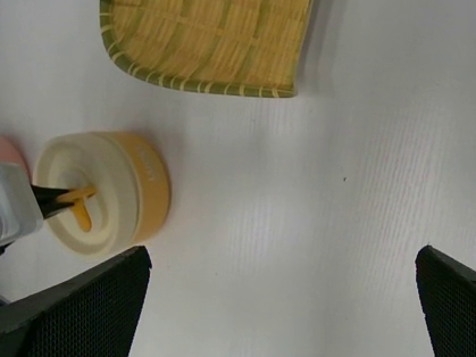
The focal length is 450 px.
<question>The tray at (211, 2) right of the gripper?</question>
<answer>no</answer>
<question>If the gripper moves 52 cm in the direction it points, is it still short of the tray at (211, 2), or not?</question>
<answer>no</answer>
